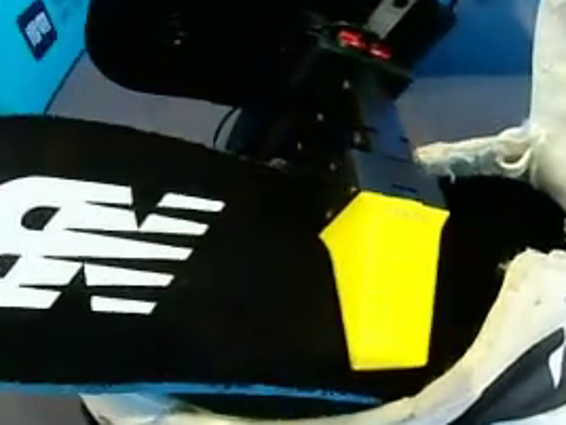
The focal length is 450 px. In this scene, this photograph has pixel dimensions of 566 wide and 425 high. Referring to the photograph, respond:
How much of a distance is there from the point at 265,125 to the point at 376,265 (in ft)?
0.281

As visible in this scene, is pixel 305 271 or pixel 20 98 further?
pixel 20 98

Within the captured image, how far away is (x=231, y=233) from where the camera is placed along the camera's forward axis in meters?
0.091

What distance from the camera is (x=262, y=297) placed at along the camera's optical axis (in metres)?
0.089

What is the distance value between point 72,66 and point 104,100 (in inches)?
4.71

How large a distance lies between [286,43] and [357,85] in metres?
0.036

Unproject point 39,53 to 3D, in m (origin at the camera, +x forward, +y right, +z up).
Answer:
(0.380, -0.241, 0.173)

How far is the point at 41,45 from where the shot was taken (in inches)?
14.99

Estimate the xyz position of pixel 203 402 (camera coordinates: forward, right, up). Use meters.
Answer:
(0.101, -0.020, -0.045)

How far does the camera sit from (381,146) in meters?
0.105

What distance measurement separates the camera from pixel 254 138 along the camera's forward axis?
0.550 ft

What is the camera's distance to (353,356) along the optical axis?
0.092 meters

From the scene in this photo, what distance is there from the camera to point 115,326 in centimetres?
7.1

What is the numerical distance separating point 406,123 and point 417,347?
22.1 centimetres

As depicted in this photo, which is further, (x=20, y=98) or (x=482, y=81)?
(x=20, y=98)

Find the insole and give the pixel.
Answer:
[93,254]

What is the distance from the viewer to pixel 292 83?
13.4 centimetres

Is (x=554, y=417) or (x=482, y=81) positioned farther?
(x=482, y=81)
